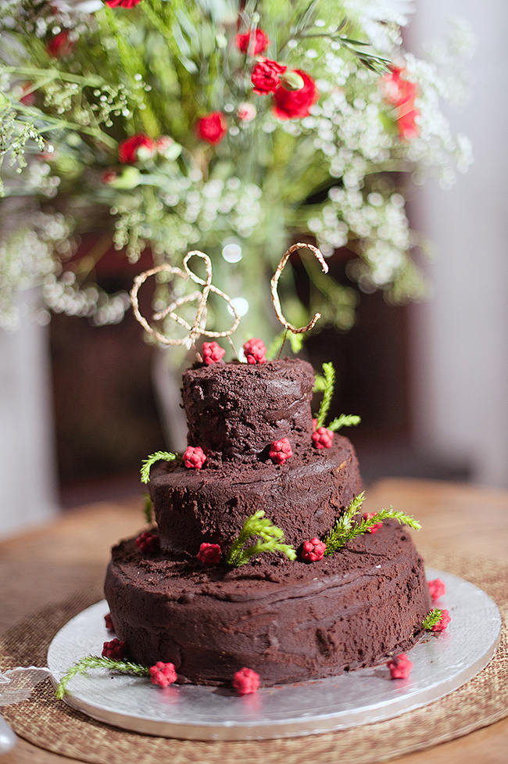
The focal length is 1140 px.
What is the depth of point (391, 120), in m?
1.221
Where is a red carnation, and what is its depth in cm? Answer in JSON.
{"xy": [295, 99], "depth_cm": 105.0}
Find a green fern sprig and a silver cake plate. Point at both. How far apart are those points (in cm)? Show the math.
Green fern sprig: pixel (99, 665), depth ≈ 86.8 cm
Silver cake plate: pixel (282, 700), depth ≈ 81.5 cm
Offset in the image plane ≈ 13.9 cm
Depth offset = 86.8 − 81.5 = 5.3 cm
Total distance = √(offset in the image plane² + depth offset²) = √(13.9² + 5.3²) = 14.9 cm
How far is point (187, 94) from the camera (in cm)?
115.2
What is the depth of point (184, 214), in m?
1.188
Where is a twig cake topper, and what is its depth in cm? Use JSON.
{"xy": [184, 300], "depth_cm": 93.7}
